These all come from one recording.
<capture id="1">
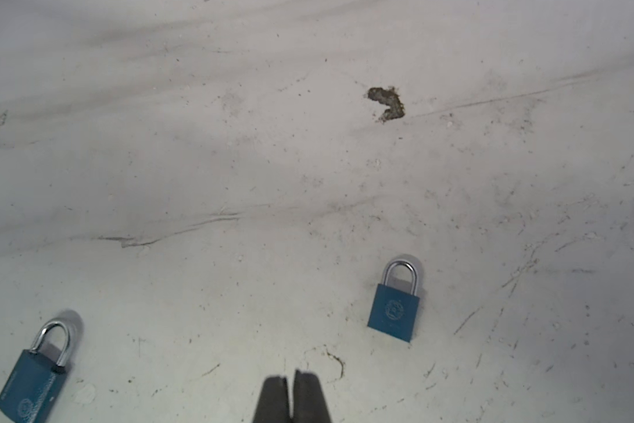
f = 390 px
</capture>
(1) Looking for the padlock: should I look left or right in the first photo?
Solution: Left
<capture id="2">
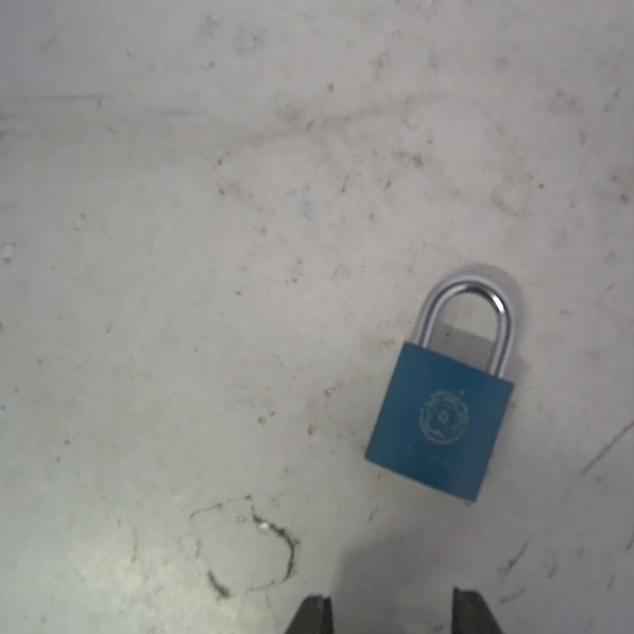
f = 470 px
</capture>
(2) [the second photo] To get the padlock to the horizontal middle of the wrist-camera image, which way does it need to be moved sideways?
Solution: Left
